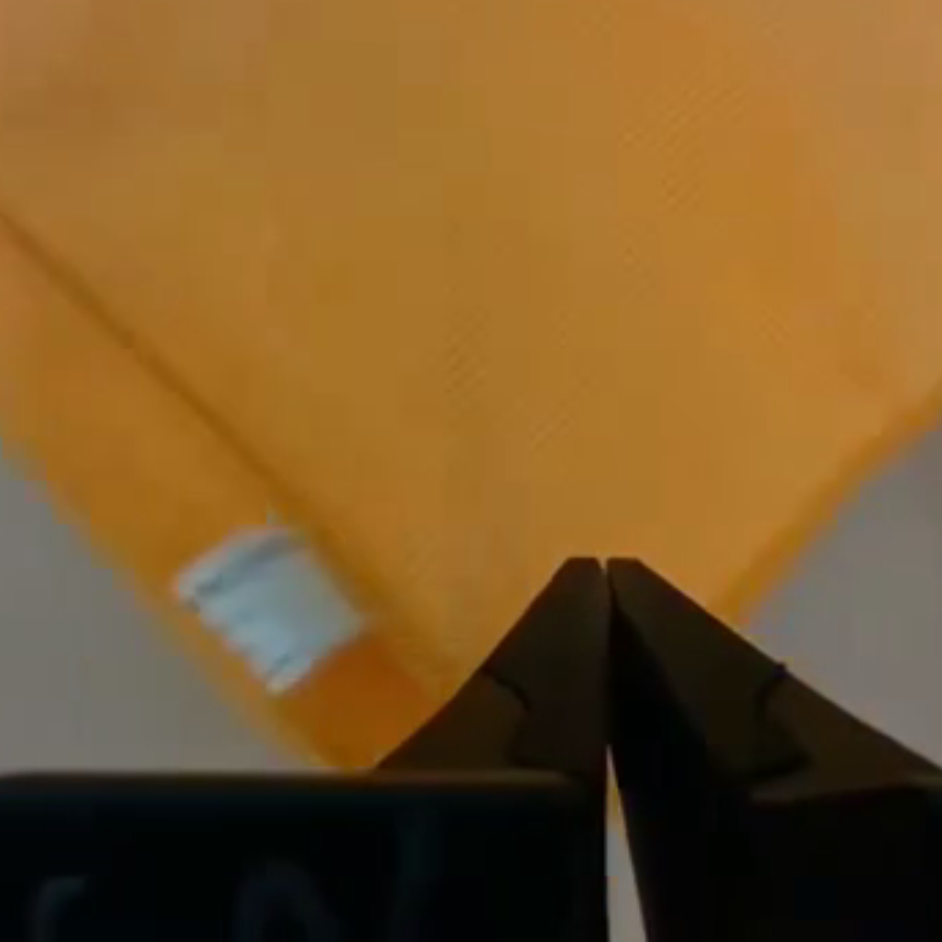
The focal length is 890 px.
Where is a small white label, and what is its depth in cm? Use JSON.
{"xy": [259, 589], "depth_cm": 13.1}
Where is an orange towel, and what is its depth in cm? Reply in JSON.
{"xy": [484, 256], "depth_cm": 13.9}
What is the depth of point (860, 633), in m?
0.159
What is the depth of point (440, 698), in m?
0.139
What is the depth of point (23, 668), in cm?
13.0
